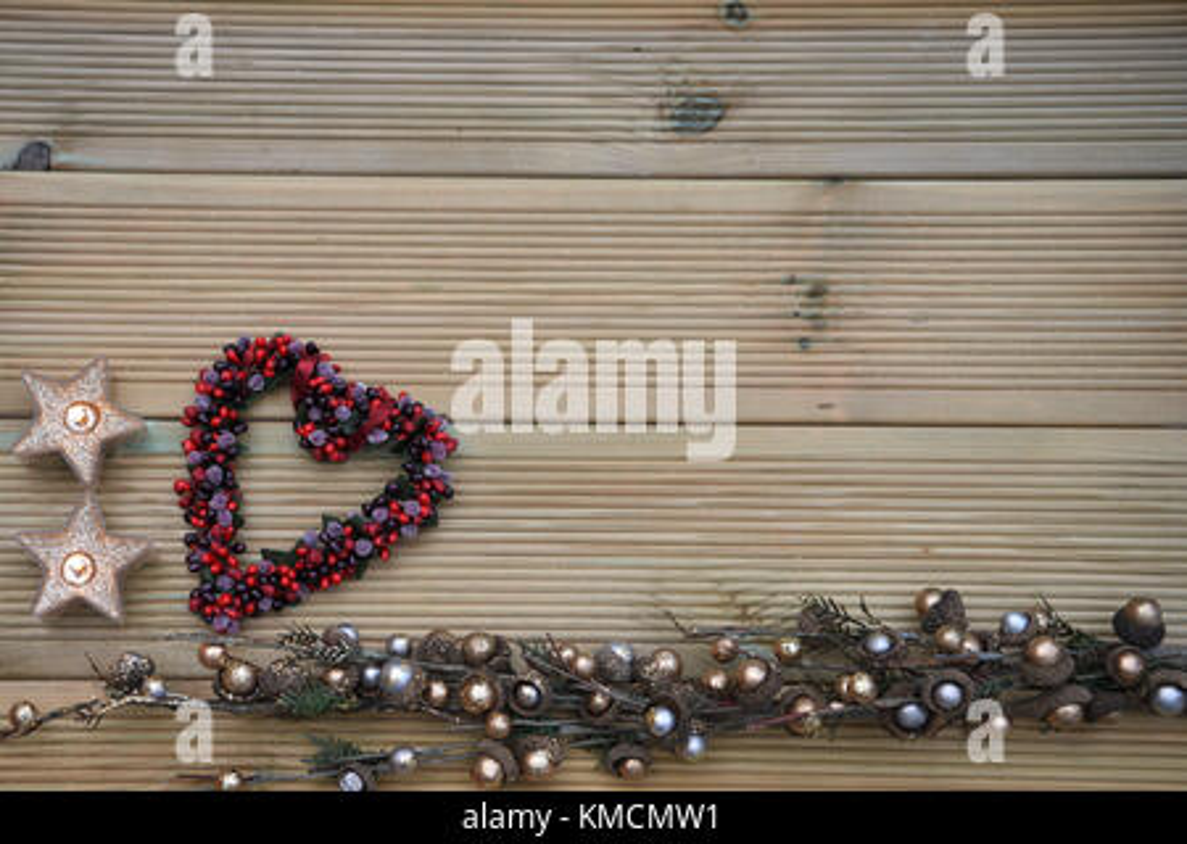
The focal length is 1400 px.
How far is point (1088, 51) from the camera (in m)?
0.85
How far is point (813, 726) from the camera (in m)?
0.79
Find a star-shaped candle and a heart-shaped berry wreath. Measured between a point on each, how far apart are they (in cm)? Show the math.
Star-shaped candle: pixel (83, 563), depth ≈ 81.1 cm
Heart-shaped berry wreath: pixel (325, 441), depth ≈ 82.0 cm
Difference in the image plane ≈ 15.6 cm
Depth difference = 82.0 - 81.1 = 0.9 cm
Straight-line distance = sqrt(difference in the image plane^2 + depth difference^2) = sqrt(15.6^2 + 0.9^2) = 15.6 cm
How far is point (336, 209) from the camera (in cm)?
84.6
